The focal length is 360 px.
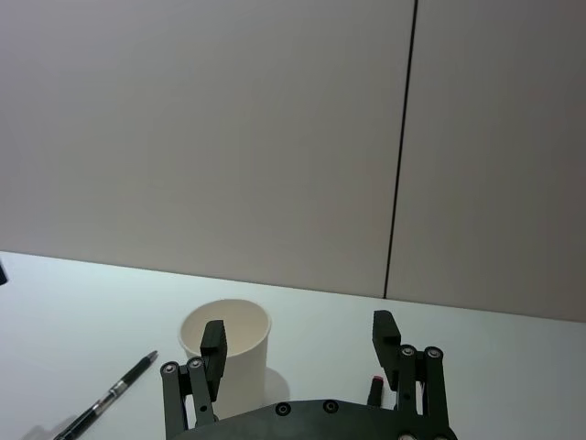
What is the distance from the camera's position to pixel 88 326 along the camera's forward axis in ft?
1.738

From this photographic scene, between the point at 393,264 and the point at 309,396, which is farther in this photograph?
the point at 393,264

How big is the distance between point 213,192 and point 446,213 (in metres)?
0.355

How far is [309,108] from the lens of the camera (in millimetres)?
487

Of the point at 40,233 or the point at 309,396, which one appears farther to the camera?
the point at 40,233

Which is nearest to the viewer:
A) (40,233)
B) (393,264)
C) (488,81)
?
(488,81)

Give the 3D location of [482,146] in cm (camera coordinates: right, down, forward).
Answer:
(23.6, -9.2, 44.3)

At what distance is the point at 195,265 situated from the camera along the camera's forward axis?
0.666 m

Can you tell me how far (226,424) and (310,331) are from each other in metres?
0.427

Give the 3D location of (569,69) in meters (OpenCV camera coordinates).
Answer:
(0.299, -0.163, 0.385)

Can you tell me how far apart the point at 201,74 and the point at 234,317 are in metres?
0.342

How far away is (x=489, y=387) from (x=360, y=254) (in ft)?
0.773

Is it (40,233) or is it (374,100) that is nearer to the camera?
(374,100)

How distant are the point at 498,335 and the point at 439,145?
27.6cm

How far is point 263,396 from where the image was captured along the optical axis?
1.355 ft

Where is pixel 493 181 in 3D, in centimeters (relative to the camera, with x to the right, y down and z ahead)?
(25.7, -4.9, 45.7)

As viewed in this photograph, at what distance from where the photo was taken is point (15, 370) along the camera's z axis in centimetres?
46.3

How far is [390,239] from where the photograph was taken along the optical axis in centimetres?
53.4

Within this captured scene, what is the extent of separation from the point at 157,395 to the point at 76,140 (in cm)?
46.0

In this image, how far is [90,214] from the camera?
691 millimetres

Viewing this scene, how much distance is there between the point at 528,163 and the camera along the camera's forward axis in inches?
17.15

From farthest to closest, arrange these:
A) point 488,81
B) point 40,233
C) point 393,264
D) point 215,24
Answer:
point 40,233, point 393,264, point 215,24, point 488,81

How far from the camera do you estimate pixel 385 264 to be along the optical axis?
55.1 cm
